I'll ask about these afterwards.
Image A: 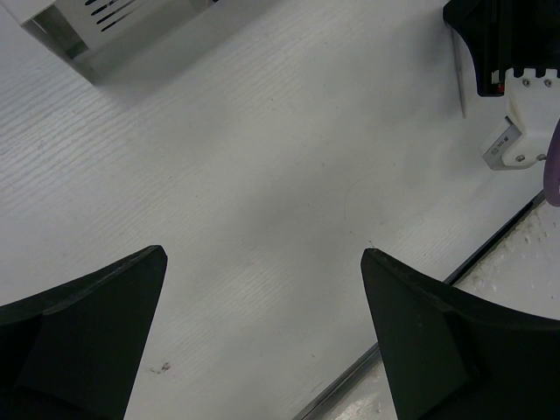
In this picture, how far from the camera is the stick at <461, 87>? 349 millimetres
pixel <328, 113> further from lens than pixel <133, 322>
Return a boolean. True
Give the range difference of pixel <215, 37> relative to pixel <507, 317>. 203 millimetres
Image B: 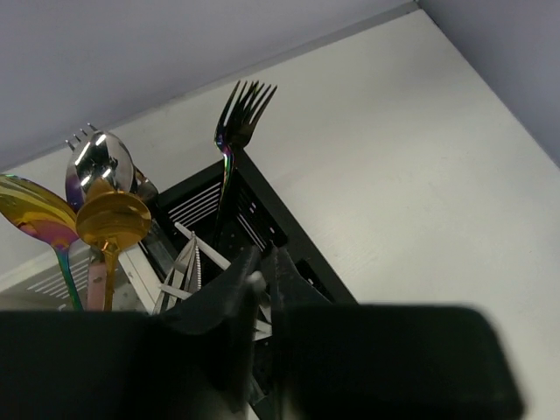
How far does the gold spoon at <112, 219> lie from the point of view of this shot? 196 millimetres
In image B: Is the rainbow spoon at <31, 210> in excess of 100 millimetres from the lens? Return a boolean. True
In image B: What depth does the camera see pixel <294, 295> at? 89 millimetres
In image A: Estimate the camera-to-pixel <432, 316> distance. 84 millimetres
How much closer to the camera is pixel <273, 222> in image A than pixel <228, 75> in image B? 149 millimetres
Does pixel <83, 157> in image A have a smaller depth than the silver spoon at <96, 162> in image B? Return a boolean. False
